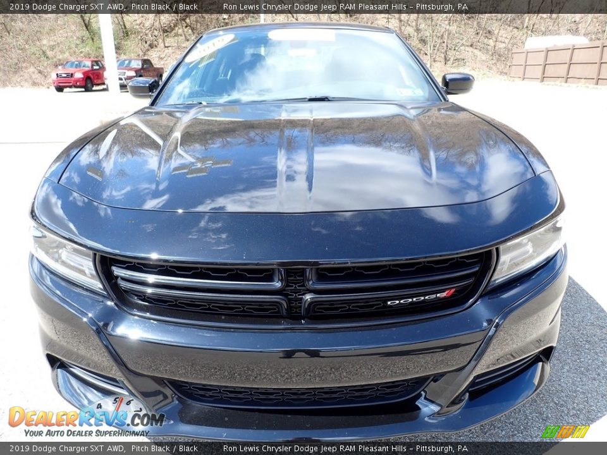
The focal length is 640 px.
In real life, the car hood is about 1.68 meters long.
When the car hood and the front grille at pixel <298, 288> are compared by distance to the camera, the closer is the front grille.
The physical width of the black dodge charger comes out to 1.74 meters.
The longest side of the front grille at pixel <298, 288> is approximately 1.15 meters.
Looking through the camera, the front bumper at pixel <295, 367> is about 1.96 meters away.
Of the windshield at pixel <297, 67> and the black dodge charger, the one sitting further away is the windshield.
